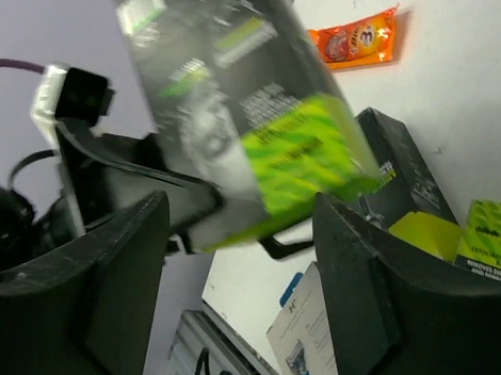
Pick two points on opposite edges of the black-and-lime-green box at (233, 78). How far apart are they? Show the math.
Physical size ≈ 10.0 cm
Endpoints: (152, 114), (311, 44)
Size in the image = sqrt((311 - 152)^2 + (114 - 44)^2) = 174 px
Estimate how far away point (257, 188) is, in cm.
21.0
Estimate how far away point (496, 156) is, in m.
0.355
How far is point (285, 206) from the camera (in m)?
0.204
